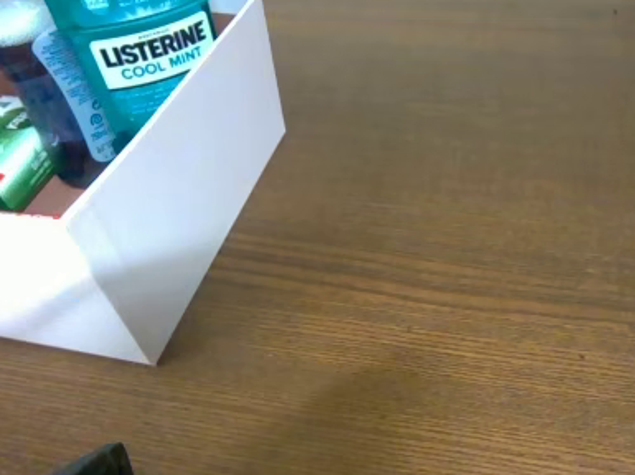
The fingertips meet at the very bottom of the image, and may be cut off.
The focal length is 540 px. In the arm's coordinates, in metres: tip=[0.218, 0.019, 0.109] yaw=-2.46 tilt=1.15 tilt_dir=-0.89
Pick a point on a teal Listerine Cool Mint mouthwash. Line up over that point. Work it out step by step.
Teal Listerine Cool Mint mouthwash: at (132, 40)
Spot straight below the gripper: below the picture
Gap right in the picture ≈ -0.124 m
Gap up in the picture ≈ 0.215 m
Picture right, in the arm's axes = (cos(yaw), sin(yaw)) = (cos(-2.46), sin(-2.46)) = (-0.777, -0.630)
Picture up, in the arm's axes = (-sin(yaw), cos(yaw)) = (0.630, -0.777)
Move = gap right * picture right + gap up * picture up = -0.124 * (-0.777, -0.630) + 0.215 * (0.630, -0.777) = (0.232, -0.089) m
Target = tip + move = (0.218, 0.019) + (0.232, -0.089) = (0.450, -0.070) m
Length of the move = sqrt(0.232^2 + (-0.089)^2) = 0.248 m
Lined up to begin with (within 0.02 m)? 0.248 >= 0.02, so no
